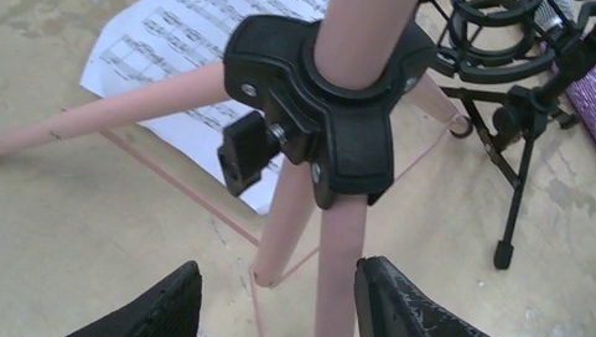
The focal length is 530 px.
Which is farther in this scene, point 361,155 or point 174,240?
point 174,240

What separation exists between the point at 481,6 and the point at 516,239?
0.645ft

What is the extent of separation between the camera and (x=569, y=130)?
49.0 centimetres

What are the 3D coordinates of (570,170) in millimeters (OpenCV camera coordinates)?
(246, 2, 469)

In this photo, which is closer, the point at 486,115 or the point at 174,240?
the point at 174,240

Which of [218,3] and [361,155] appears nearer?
[361,155]

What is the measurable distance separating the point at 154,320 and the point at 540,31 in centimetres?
26.5

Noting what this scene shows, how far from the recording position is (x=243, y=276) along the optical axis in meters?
0.375

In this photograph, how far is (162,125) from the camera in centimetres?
39.0

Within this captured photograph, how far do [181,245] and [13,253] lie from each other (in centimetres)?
10.9

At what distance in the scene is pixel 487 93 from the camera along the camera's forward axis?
425 mm

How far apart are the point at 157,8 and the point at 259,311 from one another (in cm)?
26.0

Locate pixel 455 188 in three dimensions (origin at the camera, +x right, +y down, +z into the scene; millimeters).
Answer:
(131, 17, 439)

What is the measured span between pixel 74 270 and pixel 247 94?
0.780 ft

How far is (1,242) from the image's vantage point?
358 millimetres

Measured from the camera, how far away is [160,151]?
0.407 metres

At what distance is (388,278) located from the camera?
0.122 meters

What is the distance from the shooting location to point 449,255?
0.411 m

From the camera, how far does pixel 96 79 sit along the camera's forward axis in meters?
0.398

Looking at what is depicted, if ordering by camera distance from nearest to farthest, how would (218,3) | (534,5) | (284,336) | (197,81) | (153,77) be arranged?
(197,81) < (534,5) < (284,336) < (153,77) < (218,3)

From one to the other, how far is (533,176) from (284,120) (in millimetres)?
355

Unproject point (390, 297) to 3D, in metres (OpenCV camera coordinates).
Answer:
(0.019, 0.027, 0.110)

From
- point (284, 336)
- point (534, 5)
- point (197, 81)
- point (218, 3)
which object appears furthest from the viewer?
point (218, 3)
